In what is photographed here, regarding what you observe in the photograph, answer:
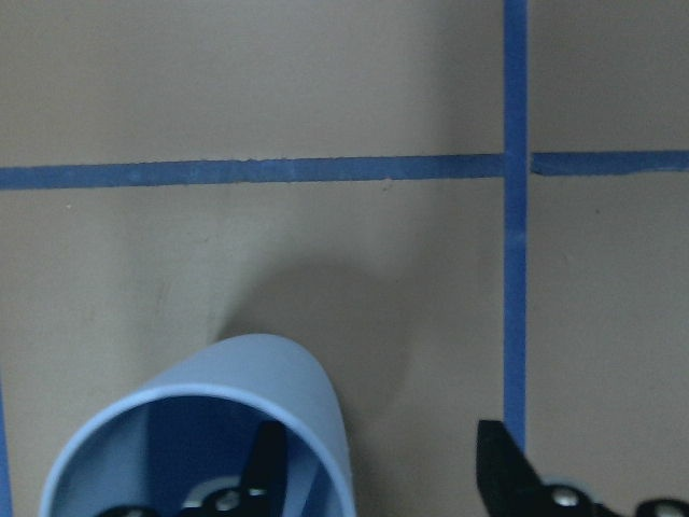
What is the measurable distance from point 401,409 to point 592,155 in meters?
0.141

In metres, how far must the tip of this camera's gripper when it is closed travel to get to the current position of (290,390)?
0.035

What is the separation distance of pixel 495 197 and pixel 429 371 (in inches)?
3.26

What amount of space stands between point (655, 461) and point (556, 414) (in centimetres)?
5.2

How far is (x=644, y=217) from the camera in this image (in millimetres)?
219

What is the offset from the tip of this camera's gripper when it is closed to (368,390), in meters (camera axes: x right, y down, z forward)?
(-0.003, 0.002, 0.066)

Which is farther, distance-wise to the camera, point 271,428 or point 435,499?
point 435,499

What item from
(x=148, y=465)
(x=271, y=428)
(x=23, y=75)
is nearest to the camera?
(x=271, y=428)

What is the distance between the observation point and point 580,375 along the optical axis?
22.5 centimetres

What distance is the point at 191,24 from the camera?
0.212 m

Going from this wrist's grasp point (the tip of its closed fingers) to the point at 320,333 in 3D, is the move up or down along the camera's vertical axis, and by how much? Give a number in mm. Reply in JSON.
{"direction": "up", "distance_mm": 24}

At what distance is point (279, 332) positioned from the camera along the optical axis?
224 mm

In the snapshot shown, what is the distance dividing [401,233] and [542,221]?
0.062 meters

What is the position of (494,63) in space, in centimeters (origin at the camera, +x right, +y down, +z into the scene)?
(6.2, -8.3, 21.3)

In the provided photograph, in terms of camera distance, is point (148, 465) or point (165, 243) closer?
point (148, 465)

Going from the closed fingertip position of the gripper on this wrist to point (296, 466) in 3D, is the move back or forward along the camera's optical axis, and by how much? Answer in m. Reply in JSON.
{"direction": "forward", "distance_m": 0.054}

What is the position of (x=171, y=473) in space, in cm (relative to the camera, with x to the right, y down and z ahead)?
(-6.7, 8.1, 18.8)

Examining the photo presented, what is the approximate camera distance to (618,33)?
0.212 m

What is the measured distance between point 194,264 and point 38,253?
70 millimetres

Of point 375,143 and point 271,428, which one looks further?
point 375,143

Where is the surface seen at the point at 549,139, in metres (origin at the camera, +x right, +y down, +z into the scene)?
(0.087, -0.051, 0.216)

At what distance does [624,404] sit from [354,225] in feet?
0.485

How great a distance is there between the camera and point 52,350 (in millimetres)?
226

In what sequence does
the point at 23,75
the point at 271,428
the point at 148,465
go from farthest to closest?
the point at 23,75
the point at 148,465
the point at 271,428

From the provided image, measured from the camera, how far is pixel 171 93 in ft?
0.705

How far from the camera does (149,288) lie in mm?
223

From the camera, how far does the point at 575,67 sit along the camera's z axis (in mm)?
213
